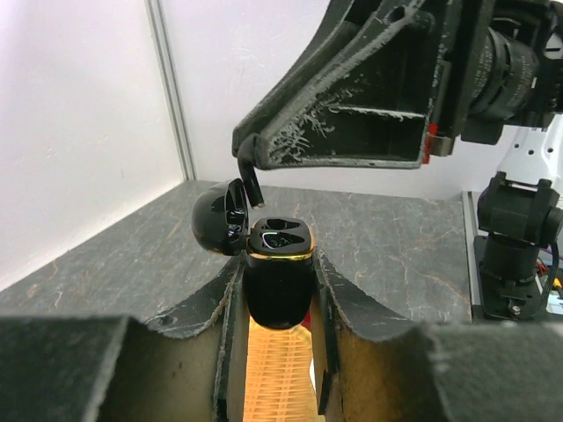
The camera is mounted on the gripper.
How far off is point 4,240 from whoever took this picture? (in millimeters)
About 596 mm.

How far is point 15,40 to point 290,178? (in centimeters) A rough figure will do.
About 60 cm.

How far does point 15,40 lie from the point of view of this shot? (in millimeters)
About 579 mm.

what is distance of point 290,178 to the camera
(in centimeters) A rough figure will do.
About 88 cm.

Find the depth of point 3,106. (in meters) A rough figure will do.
About 0.57 m.

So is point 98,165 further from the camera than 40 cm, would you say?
Yes.

